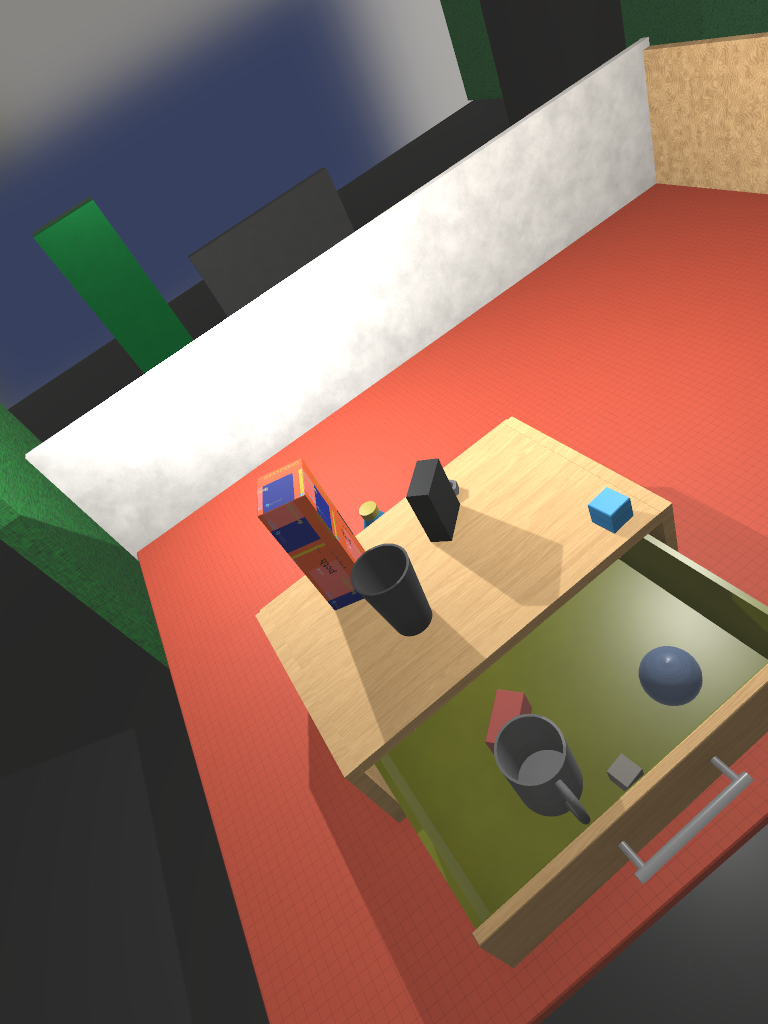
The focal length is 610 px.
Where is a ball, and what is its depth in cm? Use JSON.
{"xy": [670, 676], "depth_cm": 67.1}
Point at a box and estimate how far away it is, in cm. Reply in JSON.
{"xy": [433, 500], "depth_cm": 78.3}
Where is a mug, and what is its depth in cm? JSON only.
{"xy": [536, 760], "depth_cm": 72.7}
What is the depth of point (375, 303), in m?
1.391
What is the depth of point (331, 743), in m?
0.699
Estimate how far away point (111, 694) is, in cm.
203.9
